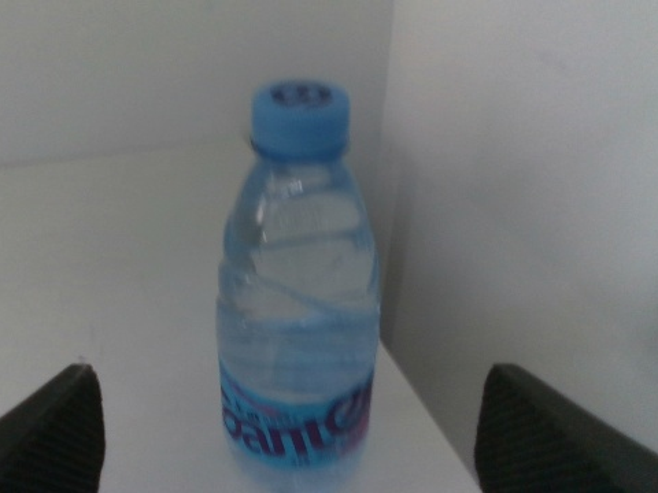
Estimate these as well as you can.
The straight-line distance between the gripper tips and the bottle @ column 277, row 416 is 0.12 m.
